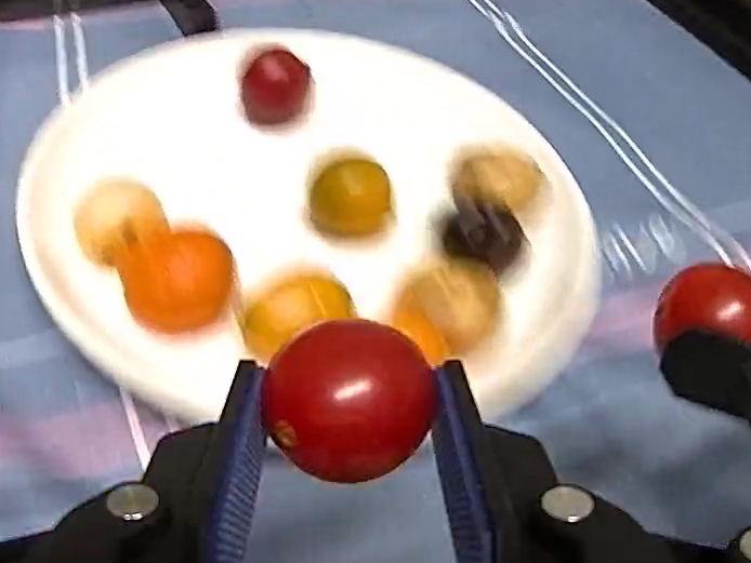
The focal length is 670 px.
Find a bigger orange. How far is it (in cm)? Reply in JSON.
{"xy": [174, 276], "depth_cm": 23.1}
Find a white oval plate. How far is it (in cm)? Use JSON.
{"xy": [157, 119], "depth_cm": 33.4}
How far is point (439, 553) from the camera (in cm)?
20.5
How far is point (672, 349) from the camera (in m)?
0.132
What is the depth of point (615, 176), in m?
0.371
